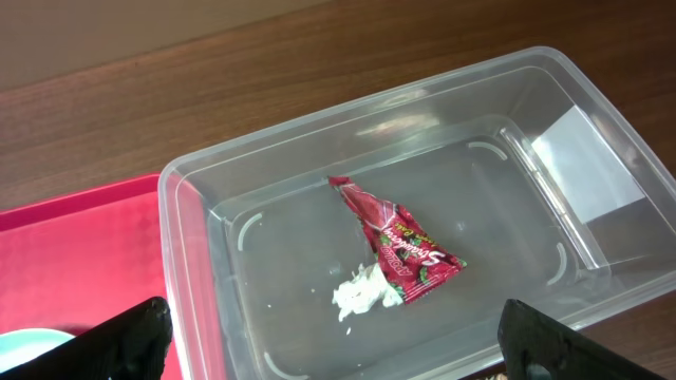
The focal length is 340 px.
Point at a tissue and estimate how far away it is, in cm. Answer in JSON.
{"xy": [359, 296], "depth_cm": 27.0}
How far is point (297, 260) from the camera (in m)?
0.306
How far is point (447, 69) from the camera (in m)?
0.394
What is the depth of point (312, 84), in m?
0.390
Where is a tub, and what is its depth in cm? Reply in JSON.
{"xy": [188, 248], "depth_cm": 23.0}
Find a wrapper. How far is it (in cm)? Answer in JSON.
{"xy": [401, 248], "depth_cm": 26.5}
